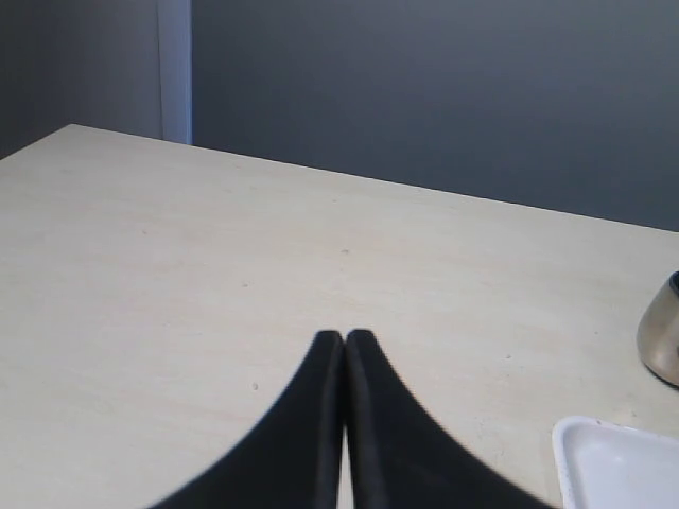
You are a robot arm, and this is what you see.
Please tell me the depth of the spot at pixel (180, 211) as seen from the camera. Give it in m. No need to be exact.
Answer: 0.57
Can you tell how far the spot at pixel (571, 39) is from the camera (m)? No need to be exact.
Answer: 0.83
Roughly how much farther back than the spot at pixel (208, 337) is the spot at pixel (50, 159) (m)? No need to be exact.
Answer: 0.23
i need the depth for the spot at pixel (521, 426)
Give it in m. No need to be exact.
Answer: 0.37
